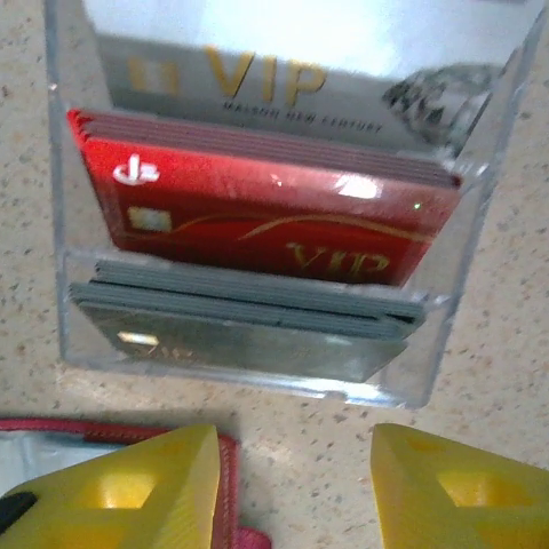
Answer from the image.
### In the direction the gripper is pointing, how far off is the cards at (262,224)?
1.6 in.

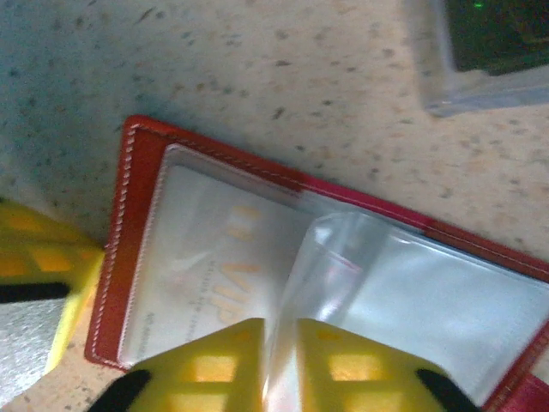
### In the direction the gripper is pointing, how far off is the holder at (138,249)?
1.3 in.

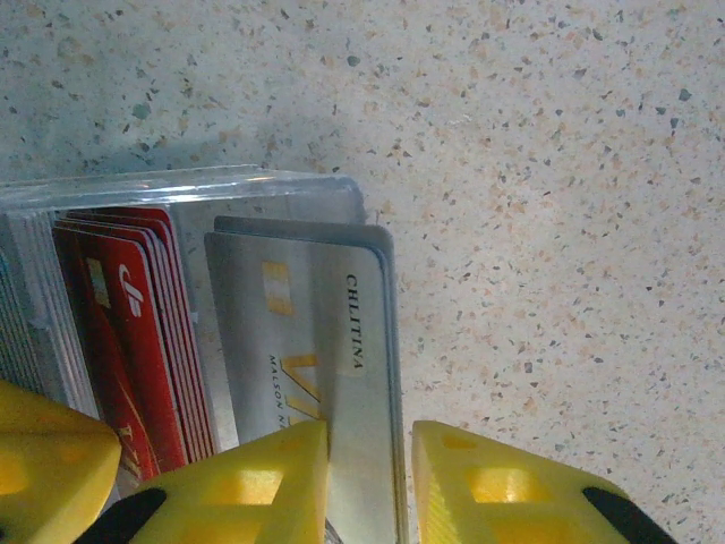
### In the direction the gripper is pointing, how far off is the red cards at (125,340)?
0.4 in.

